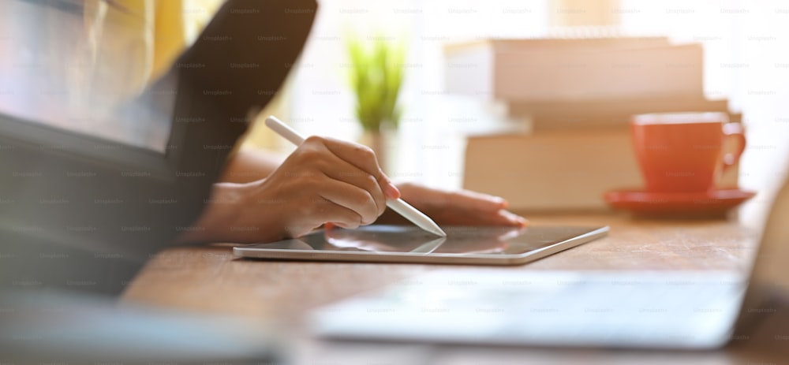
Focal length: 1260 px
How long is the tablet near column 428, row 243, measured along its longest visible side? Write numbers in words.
twenty-seven centimetres
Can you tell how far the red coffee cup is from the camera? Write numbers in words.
one hundred twenty-two centimetres
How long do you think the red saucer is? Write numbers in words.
fourteen centimetres
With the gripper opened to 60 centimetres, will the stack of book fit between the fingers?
yes
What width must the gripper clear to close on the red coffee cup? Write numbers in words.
eleven centimetres
